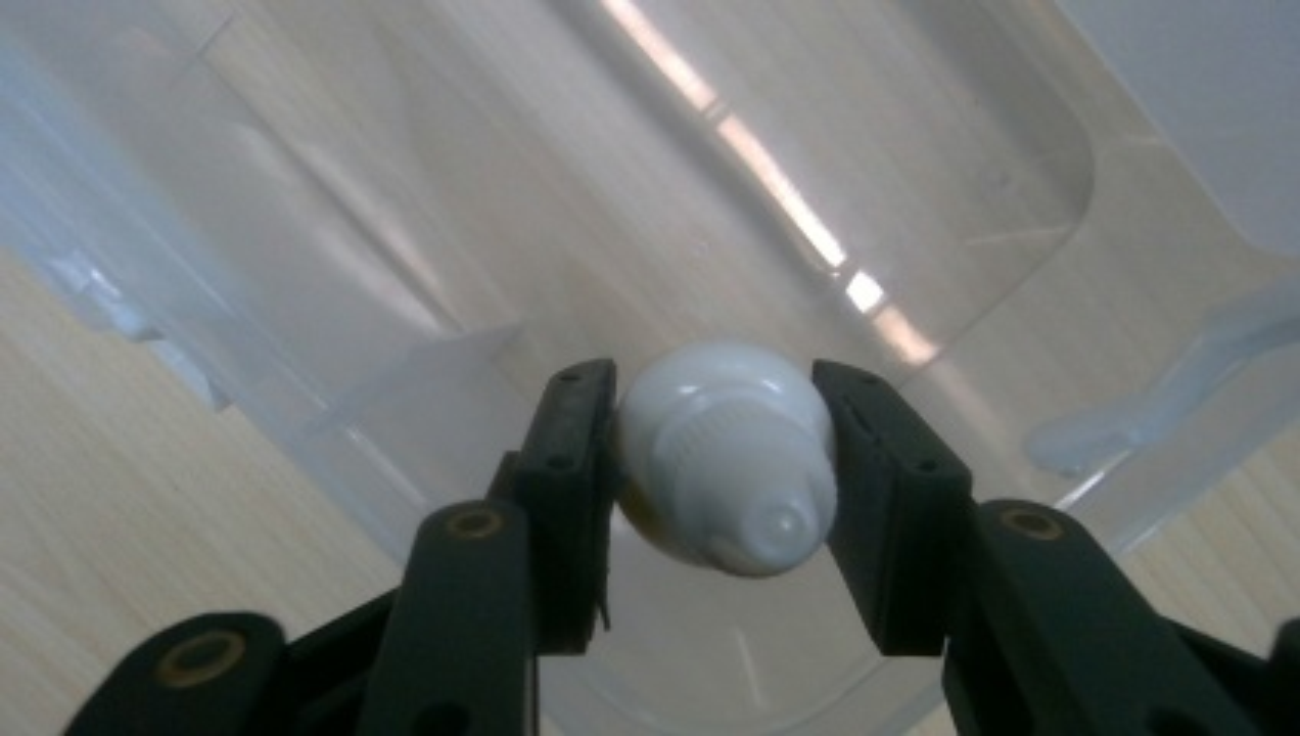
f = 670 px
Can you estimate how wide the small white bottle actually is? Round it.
3 cm
